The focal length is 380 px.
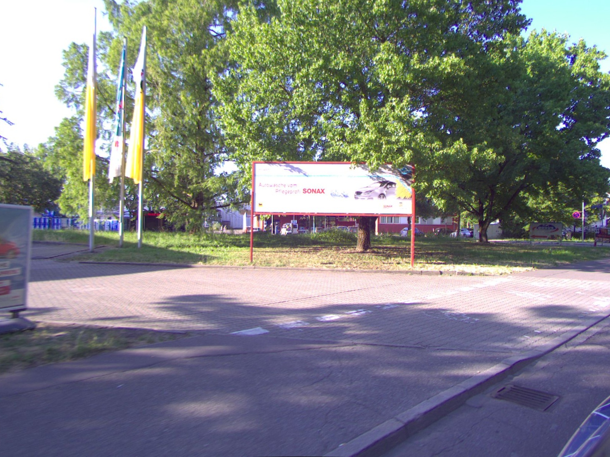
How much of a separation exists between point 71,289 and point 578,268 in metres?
14.7

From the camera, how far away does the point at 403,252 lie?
15134mm

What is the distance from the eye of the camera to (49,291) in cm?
754

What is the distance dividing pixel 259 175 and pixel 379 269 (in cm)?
472

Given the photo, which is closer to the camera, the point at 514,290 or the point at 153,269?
the point at 514,290

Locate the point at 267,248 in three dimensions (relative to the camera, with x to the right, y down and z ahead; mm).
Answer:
(-1618, 820, 16037)

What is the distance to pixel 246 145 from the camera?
483 inches

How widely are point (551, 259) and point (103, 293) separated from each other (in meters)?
14.8

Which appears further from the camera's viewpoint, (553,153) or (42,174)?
(42,174)

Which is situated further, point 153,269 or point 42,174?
point 42,174

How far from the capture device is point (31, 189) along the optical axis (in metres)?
27.3

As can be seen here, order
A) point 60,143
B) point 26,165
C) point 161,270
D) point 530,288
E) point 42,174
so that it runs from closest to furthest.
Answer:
point 530,288
point 161,270
point 60,143
point 42,174
point 26,165

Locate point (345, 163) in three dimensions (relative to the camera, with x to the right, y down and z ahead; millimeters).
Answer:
(1294, -1992, 11951)

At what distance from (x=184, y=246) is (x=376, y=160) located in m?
8.89

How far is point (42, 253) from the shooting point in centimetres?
1323

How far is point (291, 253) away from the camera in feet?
47.4

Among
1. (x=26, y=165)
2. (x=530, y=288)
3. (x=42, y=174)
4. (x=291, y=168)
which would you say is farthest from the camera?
(x=26, y=165)

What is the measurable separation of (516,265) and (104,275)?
1217cm

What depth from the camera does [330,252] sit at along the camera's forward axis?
14.9 m

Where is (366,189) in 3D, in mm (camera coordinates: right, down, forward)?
(1917, -1178, 11900)

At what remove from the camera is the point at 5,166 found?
28.3m

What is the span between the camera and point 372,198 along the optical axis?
11.9 metres

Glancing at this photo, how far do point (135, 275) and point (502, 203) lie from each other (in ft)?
69.1
